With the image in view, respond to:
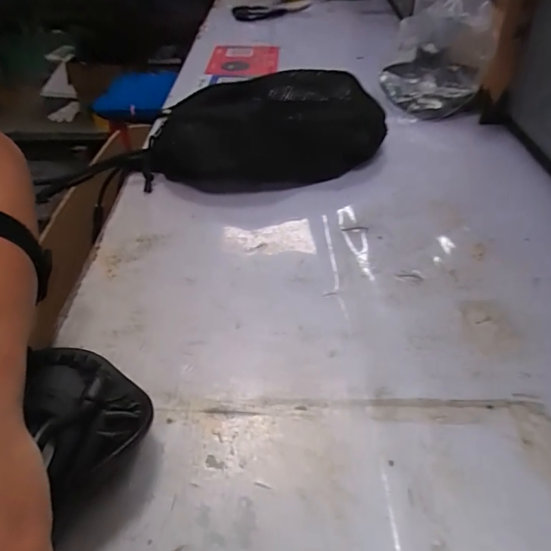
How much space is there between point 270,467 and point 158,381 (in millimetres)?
96

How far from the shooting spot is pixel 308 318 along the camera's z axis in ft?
1.114

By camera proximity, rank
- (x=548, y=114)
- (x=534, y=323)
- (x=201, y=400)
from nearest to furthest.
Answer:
(x=201, y=400) → (x=534, y=323) → (x=548, y=114)

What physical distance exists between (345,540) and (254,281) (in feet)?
0.672

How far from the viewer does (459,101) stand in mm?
591

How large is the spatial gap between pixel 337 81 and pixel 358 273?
9.97 inches

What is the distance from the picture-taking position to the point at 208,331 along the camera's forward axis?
0.333 meters

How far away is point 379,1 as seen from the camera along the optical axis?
3.181 ft

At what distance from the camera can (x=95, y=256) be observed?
0.396m

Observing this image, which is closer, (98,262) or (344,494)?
(344,494)

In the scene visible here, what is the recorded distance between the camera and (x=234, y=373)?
1.004 ft

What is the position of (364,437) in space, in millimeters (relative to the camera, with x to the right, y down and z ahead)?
(53, 97, 266)

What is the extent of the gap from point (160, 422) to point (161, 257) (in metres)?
0.163

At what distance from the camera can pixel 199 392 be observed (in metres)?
0.293

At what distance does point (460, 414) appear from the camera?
281 millimetres

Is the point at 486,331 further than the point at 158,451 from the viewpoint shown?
Yes

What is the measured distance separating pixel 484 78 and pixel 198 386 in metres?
0.543

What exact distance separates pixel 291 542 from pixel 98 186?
437mm

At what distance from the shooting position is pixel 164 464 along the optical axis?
0.839 feet

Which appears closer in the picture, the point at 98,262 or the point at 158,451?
the point at 158,451

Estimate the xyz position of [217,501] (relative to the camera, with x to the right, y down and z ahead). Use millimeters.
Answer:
(-31, 122, 241)

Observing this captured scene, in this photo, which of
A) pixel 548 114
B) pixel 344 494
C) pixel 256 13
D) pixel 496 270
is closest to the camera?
pixel 344 494

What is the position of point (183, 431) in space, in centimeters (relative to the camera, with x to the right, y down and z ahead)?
(-5.6, 9.5, 27.2)
